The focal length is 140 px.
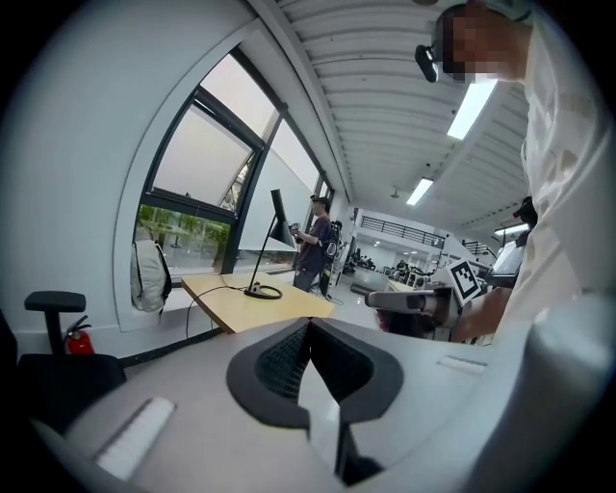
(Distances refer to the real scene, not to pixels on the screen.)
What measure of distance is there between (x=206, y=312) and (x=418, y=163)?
316.2cm

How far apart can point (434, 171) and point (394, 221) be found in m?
2.226

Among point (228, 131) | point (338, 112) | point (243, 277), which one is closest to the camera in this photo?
point (243, 277)

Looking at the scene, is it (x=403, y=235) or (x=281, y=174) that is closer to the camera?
(x=281, y=174)

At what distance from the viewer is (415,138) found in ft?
4.864

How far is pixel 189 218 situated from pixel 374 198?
172.45 inches

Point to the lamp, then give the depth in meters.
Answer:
(278, 218), 0.683 meters

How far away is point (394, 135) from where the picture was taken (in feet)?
5.303

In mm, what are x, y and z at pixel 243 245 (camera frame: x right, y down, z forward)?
(-740, -4, 1617)

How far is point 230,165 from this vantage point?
1276 mm

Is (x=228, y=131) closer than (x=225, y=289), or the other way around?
(x=225, y=289)

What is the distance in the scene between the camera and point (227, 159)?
1.215 meters

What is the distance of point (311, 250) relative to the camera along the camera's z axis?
5.481 ft

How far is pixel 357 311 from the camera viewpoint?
261.4cm

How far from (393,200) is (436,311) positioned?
4333 mm

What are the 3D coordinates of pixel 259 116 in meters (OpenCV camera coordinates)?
(-0.526, -1.417, 1.237)

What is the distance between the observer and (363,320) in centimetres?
227.8

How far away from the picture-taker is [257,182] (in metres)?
1.454
